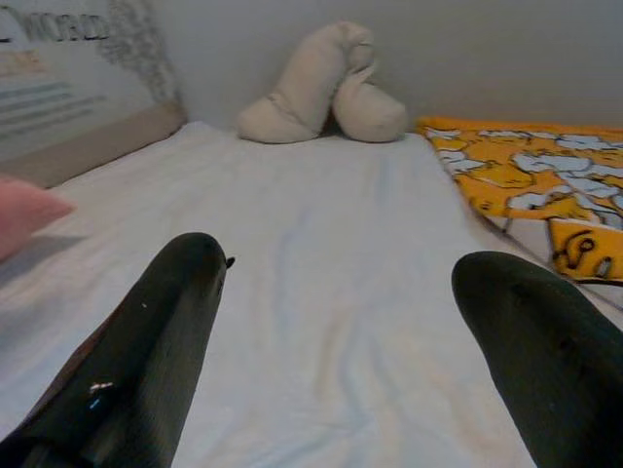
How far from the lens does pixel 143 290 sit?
75 millimetres

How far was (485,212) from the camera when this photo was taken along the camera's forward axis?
611 mm

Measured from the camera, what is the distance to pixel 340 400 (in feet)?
1.057

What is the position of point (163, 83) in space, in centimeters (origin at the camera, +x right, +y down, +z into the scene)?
(-46.1, -45.8, 122.0)

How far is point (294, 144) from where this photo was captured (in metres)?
1.058

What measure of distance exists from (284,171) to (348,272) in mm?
416

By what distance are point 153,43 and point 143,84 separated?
177 mm

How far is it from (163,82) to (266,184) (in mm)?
686

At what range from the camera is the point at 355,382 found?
0.339 meters

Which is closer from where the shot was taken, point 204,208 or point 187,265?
point 187,265

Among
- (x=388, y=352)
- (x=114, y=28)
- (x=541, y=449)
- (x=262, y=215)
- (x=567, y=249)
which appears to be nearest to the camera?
(x=541, y=449)

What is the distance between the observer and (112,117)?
3.186ft

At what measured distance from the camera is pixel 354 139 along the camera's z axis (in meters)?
1.110

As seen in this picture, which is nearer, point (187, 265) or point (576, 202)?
point (187, 265)

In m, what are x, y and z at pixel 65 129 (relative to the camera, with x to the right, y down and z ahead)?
(-0.522, -0.218, 0.837)

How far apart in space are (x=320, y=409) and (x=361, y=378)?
0.048 metres

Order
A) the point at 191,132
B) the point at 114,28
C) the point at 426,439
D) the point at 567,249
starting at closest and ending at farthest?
the point at 426,439
the point at 567,249
the point at 114,28
the point at 191,132

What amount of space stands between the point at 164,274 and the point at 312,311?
1.162 ft

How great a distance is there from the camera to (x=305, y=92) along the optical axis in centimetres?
108.2

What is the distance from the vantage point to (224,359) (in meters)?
0.361

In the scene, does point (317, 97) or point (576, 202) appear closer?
point (576, 202)

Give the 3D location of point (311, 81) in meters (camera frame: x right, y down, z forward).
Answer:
(-0.004, -0.406, 1.072)

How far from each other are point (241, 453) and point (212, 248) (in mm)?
237
